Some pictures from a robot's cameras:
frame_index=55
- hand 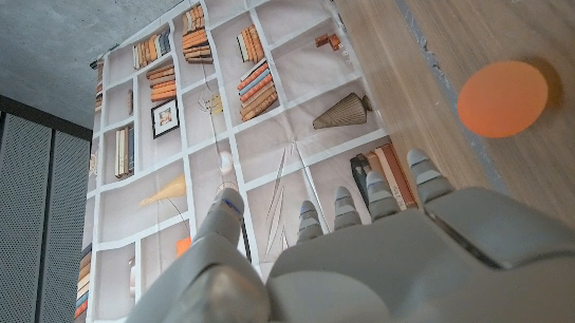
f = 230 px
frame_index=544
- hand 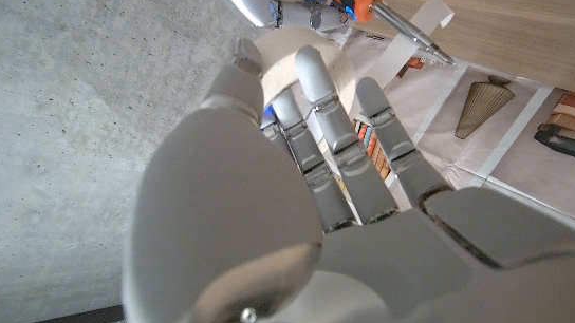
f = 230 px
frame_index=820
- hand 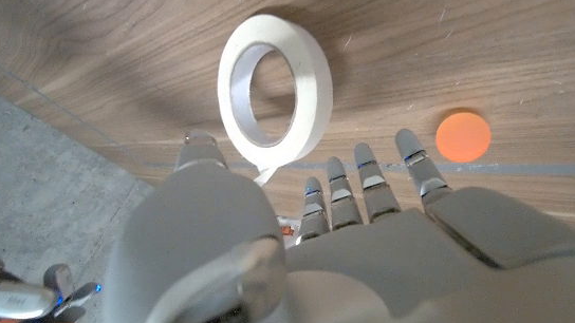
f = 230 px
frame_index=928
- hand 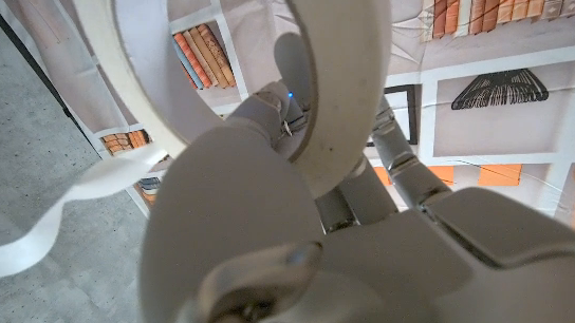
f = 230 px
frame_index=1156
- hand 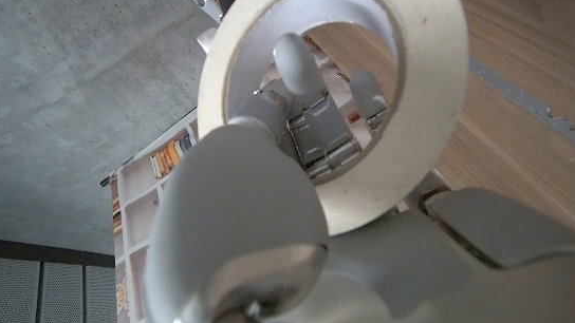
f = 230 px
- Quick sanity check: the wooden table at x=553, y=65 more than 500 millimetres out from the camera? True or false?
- false
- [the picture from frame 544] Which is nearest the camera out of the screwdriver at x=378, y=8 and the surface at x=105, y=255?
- the screwdriver at x=378, y=8
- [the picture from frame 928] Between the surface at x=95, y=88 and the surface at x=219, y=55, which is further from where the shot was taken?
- the surface at x=95, y=88
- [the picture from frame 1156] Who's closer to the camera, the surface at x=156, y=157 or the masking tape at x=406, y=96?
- the masking tape at x=406, y=96
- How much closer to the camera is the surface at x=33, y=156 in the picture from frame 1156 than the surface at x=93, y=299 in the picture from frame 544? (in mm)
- 212 millimetres
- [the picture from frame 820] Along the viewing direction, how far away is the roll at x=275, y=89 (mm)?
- 275 millimetres
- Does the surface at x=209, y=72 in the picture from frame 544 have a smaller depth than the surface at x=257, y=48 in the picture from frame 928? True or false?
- false
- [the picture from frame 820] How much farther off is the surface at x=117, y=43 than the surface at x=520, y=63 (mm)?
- 137 millimetres
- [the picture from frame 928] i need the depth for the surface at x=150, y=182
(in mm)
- 752 millimetres
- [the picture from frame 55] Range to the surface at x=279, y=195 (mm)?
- 521 millimetres
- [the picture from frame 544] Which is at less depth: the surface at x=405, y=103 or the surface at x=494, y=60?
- the surface at x=494, y=60
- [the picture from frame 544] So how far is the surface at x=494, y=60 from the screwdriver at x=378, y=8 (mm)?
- 417 millimetres
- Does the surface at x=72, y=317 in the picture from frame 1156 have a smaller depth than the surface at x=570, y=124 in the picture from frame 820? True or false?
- false
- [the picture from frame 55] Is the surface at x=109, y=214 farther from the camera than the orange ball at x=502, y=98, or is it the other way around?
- the surface at x=109, y=214
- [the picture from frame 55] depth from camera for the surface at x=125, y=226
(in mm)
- 633 millimetres
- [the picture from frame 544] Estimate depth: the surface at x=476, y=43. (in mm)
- 456 millimetres
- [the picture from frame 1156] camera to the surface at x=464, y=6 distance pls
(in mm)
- 293 millimetres
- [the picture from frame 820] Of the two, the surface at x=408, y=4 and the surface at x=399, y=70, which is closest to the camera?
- the surface at x=408, y=4
